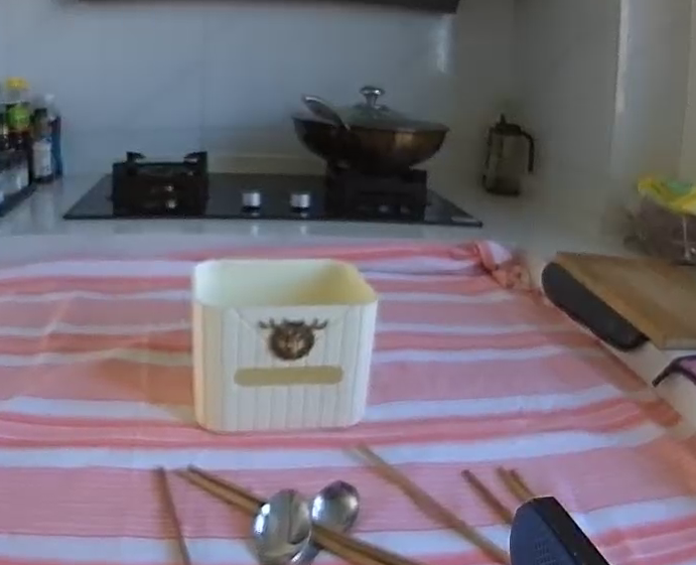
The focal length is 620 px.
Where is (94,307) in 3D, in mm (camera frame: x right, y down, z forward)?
(-333, 31, 772)

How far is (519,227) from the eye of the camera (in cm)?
116.4

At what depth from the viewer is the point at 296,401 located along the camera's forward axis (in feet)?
1.791

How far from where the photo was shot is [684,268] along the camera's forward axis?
98.5 centimetres

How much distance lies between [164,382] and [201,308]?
0.152m

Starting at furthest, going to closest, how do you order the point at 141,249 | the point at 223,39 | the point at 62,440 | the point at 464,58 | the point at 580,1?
the point at 464,58 → the point at 223,39 → the point at 580,1 → the point at 141,249 → the point at 62,440

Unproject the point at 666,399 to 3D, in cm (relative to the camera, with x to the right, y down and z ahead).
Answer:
(36.9, 12.4, 63.8)

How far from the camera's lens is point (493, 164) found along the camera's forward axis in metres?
1.478

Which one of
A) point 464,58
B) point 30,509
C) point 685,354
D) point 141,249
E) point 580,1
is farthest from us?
point 464,58

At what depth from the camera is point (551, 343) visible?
0.780m

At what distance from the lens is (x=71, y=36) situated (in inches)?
51.03

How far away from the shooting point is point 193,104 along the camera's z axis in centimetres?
141.6

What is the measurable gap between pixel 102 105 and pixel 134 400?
103.5cm

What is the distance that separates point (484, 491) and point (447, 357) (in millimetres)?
250

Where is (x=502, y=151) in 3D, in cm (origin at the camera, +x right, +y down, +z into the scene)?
(37.9, -31.7, 146.3)

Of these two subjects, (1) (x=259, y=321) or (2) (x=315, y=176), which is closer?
(1) (x=259, y=321)

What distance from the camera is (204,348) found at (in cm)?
51.3

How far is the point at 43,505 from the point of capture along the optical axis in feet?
1.356

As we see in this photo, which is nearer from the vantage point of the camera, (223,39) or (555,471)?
(555,471)

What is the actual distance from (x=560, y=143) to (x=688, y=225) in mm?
396

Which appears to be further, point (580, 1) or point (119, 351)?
point (580, 1)

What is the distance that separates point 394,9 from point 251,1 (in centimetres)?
34.7

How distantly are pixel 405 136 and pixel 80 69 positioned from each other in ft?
2.604
